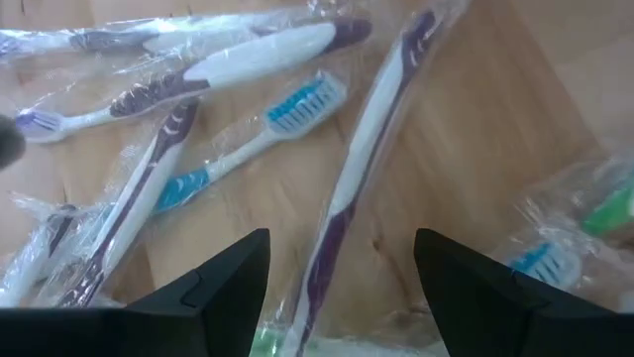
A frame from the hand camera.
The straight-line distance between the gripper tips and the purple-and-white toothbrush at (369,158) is three centimetres.
